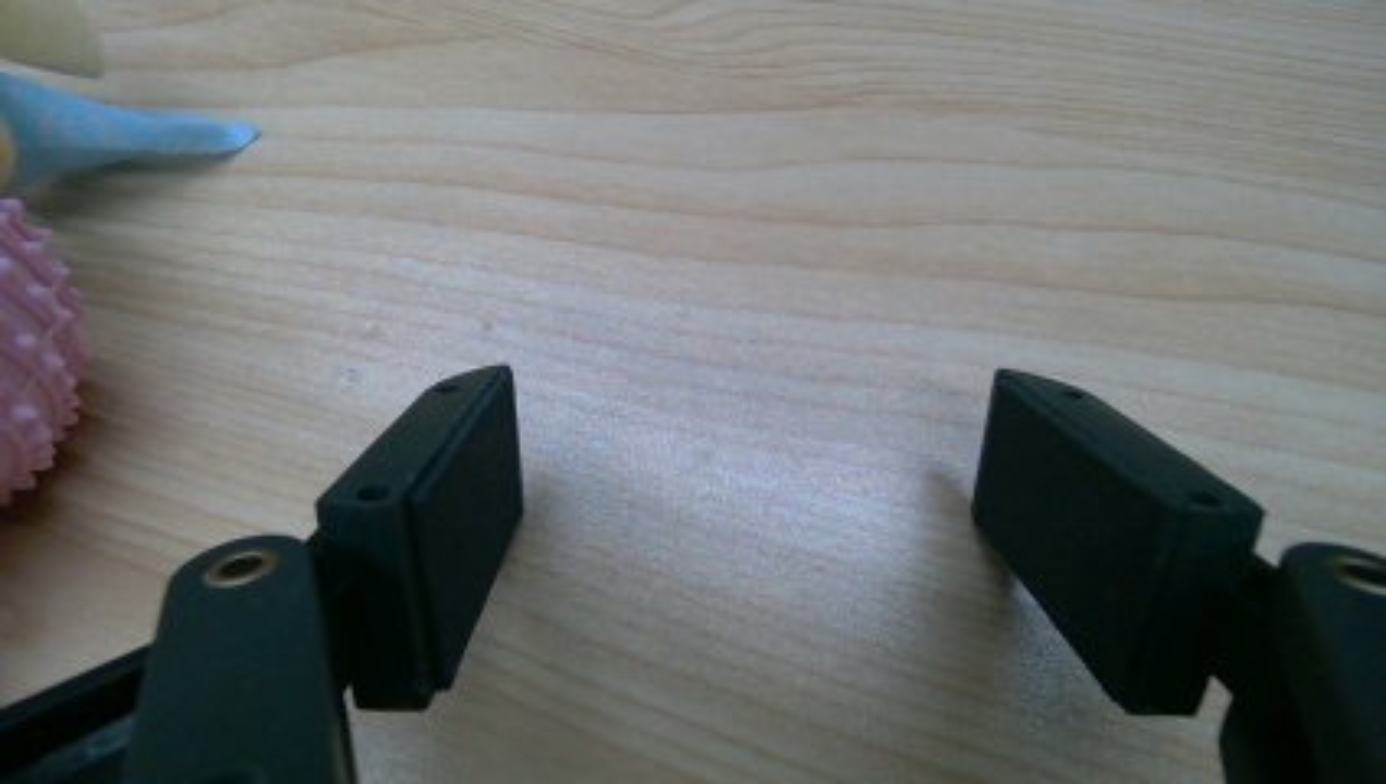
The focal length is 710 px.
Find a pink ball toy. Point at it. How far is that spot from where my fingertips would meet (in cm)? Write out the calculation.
Where the fingertips would meet: at (748, 433), depth ≈ 11.2 cm
Pink ball toy: at (40, 302), depth ≈ 9.2 cm
Forward = object depth − fingertip depth = 9.2 − 11.2 = -2.0 cm
Right of the fingertips ≈ -9.3 cm
Down from the fingertips ≈ -1.8 cm
Distance = √(forward² + right² + down²) = √((-2.0)² + (-9.3)² + (-1.8)²) = 9.7 cm
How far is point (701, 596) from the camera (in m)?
0.098
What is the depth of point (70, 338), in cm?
9.8
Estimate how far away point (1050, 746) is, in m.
0.089
